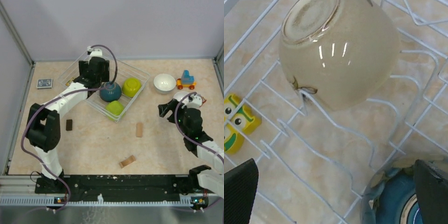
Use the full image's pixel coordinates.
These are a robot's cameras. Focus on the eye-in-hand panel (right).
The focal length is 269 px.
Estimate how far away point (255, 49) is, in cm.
34.8
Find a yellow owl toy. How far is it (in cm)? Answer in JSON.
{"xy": [228, 128], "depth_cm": 31.2}
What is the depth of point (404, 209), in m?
0.196
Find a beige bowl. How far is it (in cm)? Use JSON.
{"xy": [338, 42], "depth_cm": 20.7}
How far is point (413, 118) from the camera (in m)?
0.303
